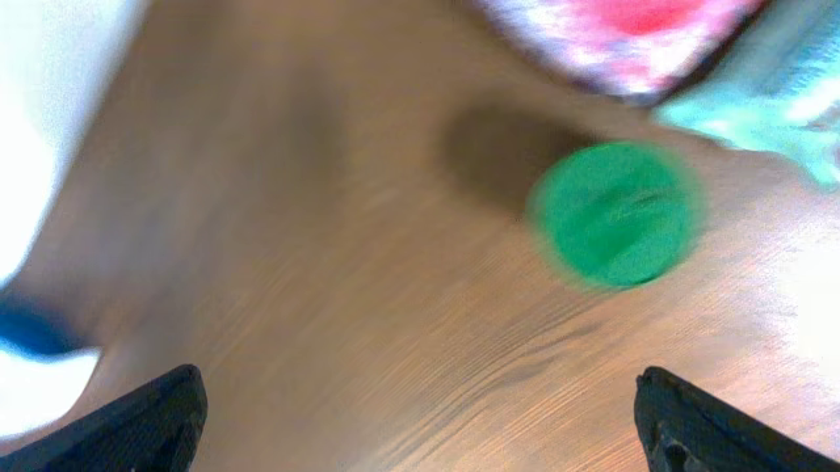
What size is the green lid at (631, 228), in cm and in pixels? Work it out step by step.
Real size ≈ 6.3 cm
Opposite edges: (582, 151), (660, 274)
Size in pixels = √((660 - 582)² + (274 - 151)²) = 146 px
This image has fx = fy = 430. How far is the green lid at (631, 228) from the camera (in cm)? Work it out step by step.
Distance = focal length · real size / size in pixels = 430 · 6.3 / 146 = 18.6 cm
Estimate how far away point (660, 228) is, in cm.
17.8
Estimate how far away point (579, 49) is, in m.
0.209
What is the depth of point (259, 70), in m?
0.310
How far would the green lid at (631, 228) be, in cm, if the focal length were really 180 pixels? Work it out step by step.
Distance = focal length · real size / size in pixels = 180 · 6.3 / 146 = 7.8 cm
